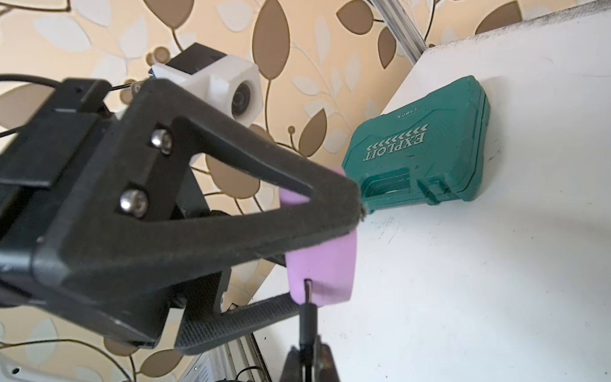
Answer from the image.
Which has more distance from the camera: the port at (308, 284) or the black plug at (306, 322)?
port

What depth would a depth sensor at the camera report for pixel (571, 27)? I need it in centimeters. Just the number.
43.2

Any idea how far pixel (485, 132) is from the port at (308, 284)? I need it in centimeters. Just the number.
41.7

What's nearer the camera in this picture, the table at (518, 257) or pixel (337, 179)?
pixel (337, 179)

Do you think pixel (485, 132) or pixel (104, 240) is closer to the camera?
pixel (104, 240)

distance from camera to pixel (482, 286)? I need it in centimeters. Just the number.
31.7

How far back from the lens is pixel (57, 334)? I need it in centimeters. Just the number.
56.0

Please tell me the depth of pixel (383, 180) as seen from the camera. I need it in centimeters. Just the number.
48.8

